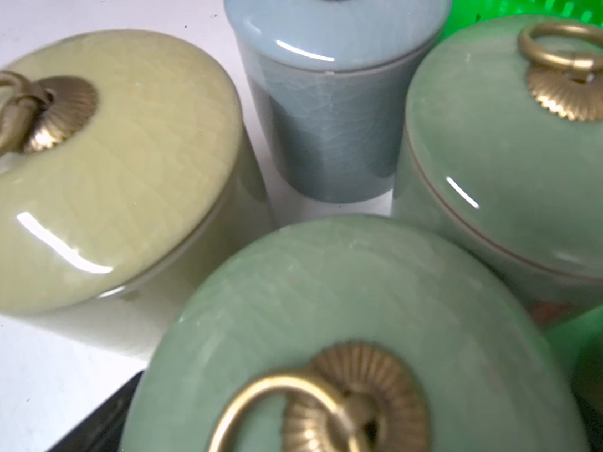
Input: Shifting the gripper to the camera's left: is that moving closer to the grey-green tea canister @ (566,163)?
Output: No
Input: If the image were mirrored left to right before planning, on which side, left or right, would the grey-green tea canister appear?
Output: Left
